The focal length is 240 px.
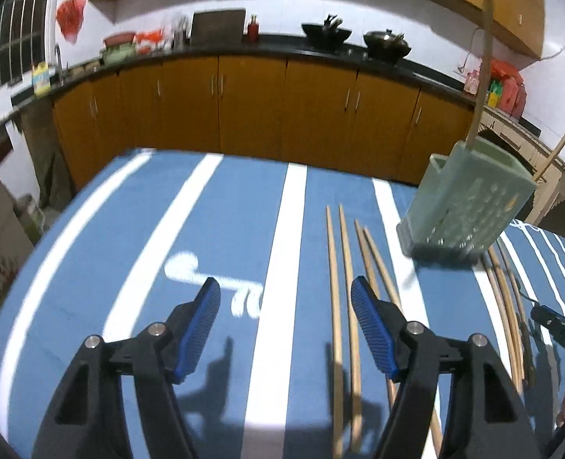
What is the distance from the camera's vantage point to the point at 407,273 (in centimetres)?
23.2

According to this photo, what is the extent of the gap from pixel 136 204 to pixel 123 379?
21.3 cm

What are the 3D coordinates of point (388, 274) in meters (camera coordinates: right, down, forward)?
(0.111, 0.048, 0.230)

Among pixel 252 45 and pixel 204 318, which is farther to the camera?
pixel 252 45

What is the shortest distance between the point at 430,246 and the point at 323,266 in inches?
5.00

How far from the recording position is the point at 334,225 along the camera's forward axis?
0.899ft

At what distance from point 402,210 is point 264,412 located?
0.30 meters

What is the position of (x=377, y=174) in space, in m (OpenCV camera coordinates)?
(0.624, -0.360, 1.455)

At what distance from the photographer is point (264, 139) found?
1383 millimetres

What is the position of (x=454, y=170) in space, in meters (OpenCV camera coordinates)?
(0.151, -0.051, 0.166)

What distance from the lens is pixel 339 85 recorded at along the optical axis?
1.09 m

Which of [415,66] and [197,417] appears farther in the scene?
[415,66]

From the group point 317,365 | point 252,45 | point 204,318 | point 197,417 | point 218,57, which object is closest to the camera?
point 204,318

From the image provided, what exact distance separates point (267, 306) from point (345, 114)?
4.219 feet

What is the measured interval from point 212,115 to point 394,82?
1.07 meters

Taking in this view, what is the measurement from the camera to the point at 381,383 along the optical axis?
150 millimetres

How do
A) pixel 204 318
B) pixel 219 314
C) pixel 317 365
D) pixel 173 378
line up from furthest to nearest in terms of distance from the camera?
pixel 219 314 > pixel 317 365 > pixel 204 318 > pixel 173 378

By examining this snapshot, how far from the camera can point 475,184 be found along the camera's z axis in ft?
0.54

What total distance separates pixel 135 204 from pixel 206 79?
3.965ft

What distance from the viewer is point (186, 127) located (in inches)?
53.43

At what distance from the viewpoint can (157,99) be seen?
3.972 feet

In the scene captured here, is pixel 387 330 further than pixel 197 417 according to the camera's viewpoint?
No

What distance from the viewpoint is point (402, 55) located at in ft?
3.50
